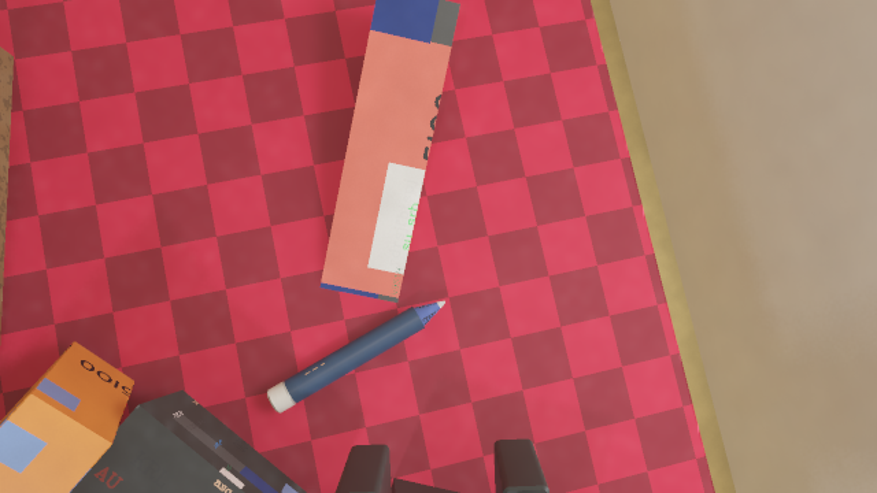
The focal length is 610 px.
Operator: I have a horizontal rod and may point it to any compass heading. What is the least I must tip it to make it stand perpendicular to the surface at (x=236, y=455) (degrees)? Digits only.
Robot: 0
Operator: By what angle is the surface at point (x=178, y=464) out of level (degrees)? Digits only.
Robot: 0
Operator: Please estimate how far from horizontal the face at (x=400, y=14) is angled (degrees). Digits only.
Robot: 15
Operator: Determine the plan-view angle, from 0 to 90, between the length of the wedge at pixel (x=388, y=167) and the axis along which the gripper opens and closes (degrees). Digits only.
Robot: 77
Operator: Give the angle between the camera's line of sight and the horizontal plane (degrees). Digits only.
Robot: 81
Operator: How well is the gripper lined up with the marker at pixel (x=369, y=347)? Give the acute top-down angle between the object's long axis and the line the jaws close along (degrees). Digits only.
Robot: 28
